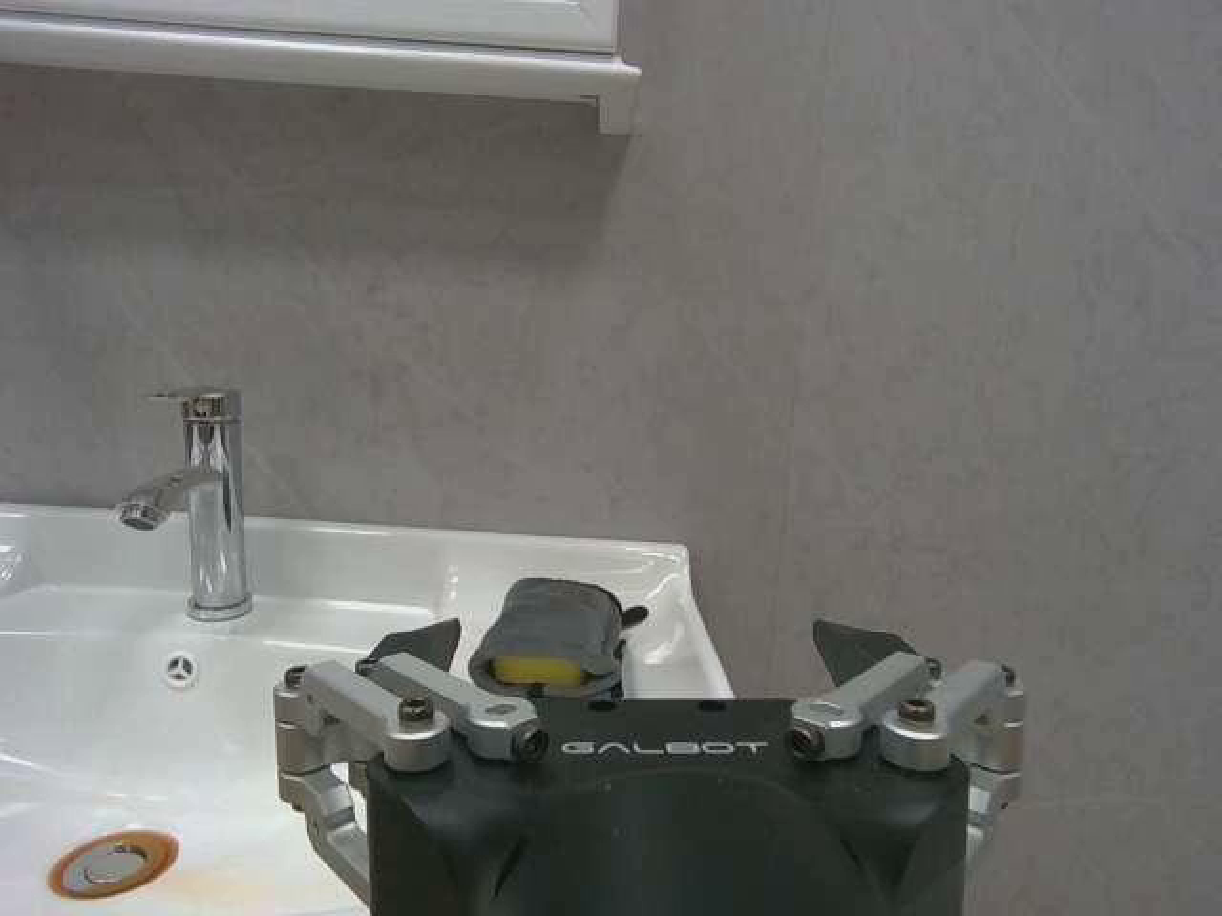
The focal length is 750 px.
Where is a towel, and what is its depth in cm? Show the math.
Location: (550, 623)
Endpoints: (495, 621), (622, 663)
Apparent size = sqrt((622 - 495)**2 + (663 - 621)**2) = 134 px
True size ~ 9.8 cm
Depth = focal length * true size / apparent size = 750 * 9.8 / 134 = 54.9 cm
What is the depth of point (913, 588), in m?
0.71
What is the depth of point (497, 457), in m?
0.69
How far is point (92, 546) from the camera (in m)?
0.67
